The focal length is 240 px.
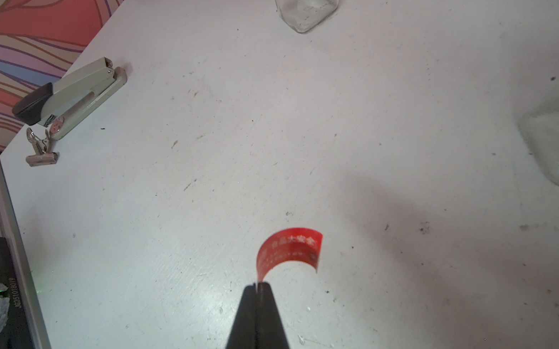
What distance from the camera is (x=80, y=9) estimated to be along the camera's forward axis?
402 millimetres

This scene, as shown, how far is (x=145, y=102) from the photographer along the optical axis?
0.308m

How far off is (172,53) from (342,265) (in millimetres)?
329

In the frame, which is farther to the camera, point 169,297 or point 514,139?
point 169,297

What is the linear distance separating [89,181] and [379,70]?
36.4 centimetres

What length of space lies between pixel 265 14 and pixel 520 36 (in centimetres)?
24.1

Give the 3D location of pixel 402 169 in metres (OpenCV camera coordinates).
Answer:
(0.094, -0.004, 0.195)

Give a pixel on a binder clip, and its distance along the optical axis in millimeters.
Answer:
(40, 147), 332 millimeters

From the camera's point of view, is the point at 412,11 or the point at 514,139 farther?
the point at 412,11

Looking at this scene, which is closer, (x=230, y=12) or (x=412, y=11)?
(x=412, y=11)

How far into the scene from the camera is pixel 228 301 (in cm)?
20.4

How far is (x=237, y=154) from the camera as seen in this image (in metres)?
0.242

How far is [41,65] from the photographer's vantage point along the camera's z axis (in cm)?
40.0

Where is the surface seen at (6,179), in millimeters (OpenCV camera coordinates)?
(-456, 7, 362)

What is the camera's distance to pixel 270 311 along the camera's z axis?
79mm

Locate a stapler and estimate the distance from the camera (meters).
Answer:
(74, 95), 0.311 meters

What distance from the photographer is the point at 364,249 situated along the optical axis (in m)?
0.187

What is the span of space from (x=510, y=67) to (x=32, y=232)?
1.790 ft

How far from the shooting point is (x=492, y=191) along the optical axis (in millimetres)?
176

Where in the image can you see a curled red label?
(290, 251)
